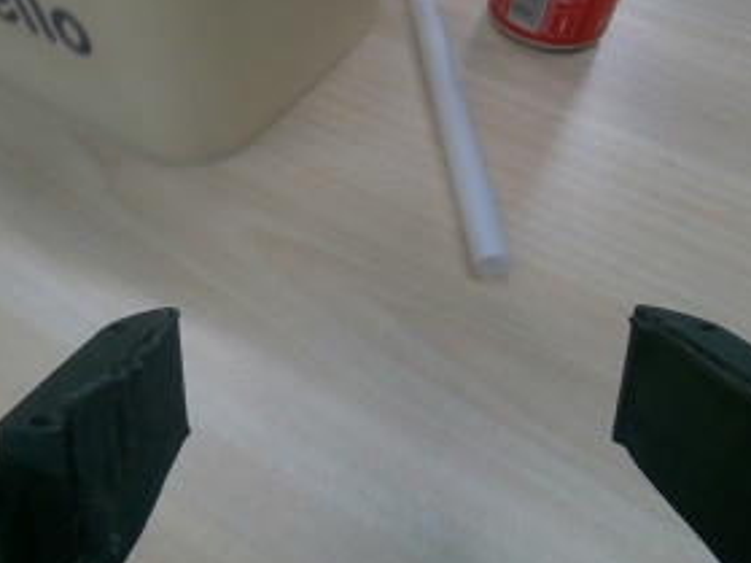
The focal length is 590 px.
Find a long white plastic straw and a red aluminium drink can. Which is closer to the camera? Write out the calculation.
Long white plastic straw: at (488, 249), depth ≈ 19.3 cm
Red aluminium drink can: at (550, 6), depth ≈ 24.6 cm
Depths: 19.3 < 24.6
Answer: long white plastic straw
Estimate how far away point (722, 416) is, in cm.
7.4
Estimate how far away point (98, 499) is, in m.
0.069
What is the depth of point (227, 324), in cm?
17.9
